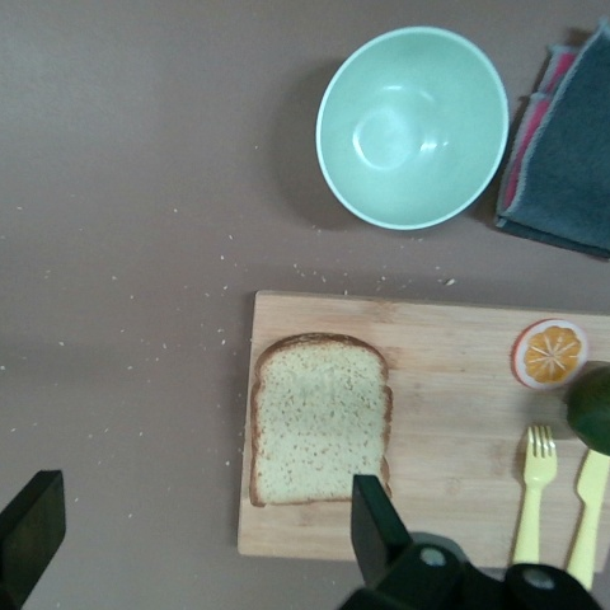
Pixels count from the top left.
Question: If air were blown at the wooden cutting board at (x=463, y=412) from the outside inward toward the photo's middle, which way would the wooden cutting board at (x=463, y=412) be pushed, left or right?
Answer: left

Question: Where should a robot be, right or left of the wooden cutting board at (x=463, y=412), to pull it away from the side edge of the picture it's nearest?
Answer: left

